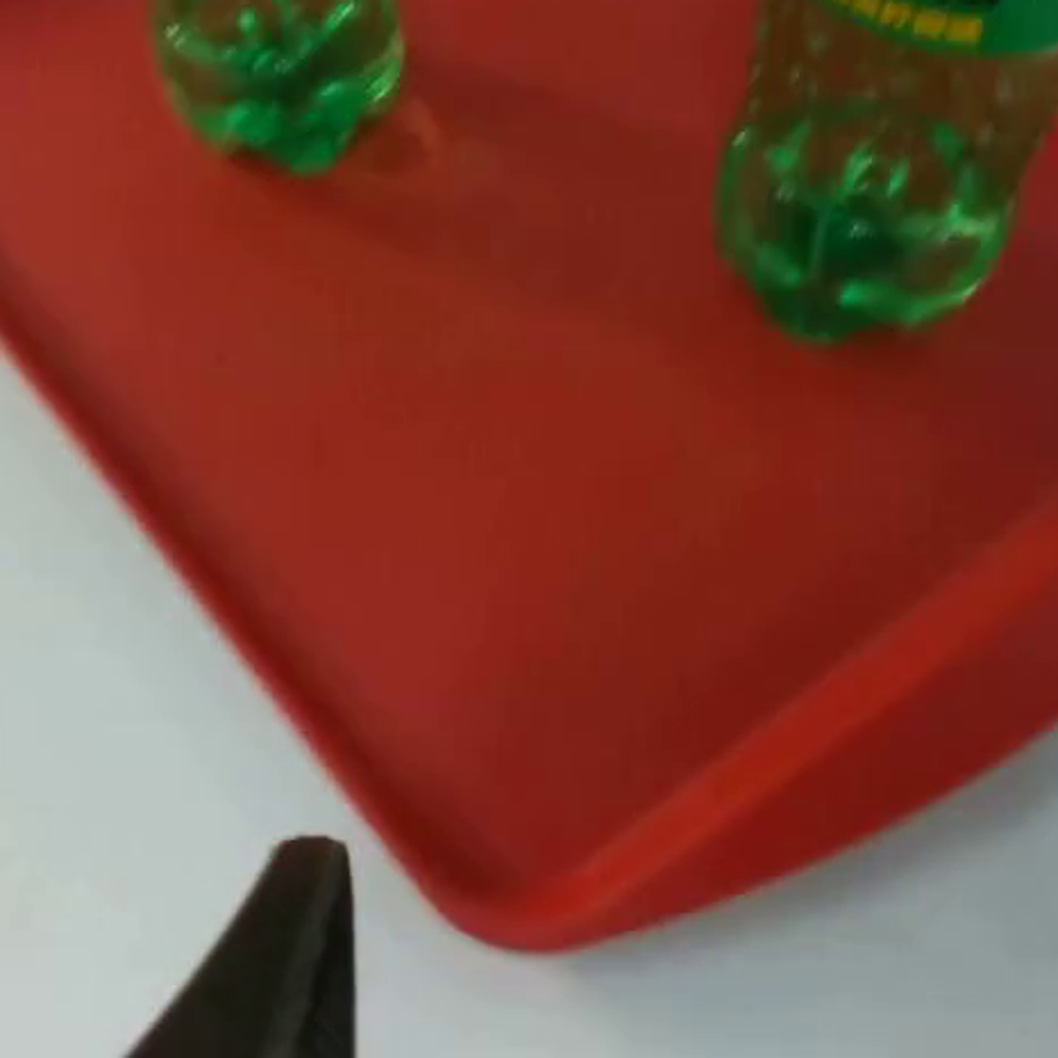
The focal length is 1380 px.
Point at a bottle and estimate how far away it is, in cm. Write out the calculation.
Pixel: (278, 57)
Edges: (164, 70), (400, 70)
Span in the image = 400 - 164 = 236 px
Physical span: about 5.9 cm
Depth = focal length * physical span / span in the image = 1380 * 5.9 / 236 = 34.5 cm
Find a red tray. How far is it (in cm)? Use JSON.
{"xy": [636, 593], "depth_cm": 30.0}
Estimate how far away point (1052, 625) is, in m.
0.27
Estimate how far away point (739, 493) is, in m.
0.31
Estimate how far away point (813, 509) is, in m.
0.30
